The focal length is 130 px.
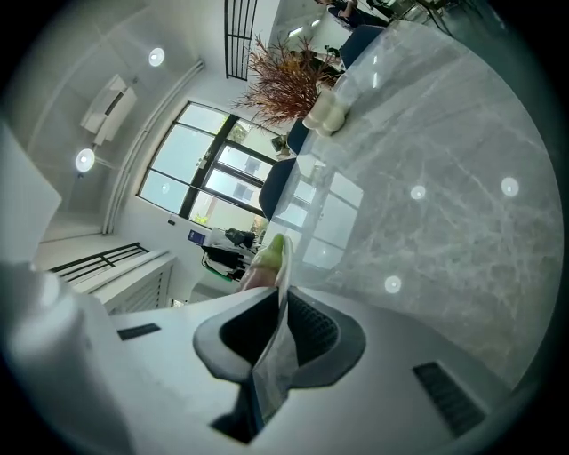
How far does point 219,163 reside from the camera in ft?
11.614

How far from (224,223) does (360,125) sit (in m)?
3.973

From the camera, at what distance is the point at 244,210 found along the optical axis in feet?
12.587

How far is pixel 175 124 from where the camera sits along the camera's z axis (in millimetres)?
3033

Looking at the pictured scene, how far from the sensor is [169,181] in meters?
3.181

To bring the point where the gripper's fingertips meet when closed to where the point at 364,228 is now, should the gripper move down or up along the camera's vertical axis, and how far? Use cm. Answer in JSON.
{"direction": "up", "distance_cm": 4.9}

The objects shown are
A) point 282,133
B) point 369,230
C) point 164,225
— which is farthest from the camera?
point 282,133

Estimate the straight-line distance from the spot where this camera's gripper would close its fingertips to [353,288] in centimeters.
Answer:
7.0

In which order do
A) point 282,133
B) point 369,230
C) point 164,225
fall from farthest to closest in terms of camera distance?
point 282,133
point 164,225
point 369,230

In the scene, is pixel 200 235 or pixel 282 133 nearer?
pixel 200 235

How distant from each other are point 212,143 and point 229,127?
74.5cm

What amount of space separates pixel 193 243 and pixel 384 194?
407.6 cm

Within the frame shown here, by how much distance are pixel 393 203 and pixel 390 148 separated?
72 mm

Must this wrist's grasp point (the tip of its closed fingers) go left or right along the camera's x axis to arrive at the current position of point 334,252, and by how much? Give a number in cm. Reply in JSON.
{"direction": "right", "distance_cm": 6.7}

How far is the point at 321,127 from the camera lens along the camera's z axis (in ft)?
0.929

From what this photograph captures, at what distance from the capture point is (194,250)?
3269 millimetres

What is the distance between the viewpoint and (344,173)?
19.2 centimetres

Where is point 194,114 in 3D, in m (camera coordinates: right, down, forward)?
(-2.895, -3.608, 3.160)

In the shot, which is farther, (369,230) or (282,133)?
(282,133)

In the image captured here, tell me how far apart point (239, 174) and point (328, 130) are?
12.830 feet

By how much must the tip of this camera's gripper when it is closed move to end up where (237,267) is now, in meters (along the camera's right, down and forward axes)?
(-1.046, 0.967, 2.863)

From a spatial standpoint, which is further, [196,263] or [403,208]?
[196,263]

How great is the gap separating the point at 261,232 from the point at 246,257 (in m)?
1.108

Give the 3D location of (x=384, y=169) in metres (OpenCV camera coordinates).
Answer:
(0.108, -0.059, 0.117)

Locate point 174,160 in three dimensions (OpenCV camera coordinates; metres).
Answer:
(-3.256, -1.930, 3.168)

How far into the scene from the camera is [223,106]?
3098mm

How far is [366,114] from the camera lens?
175 millimetres
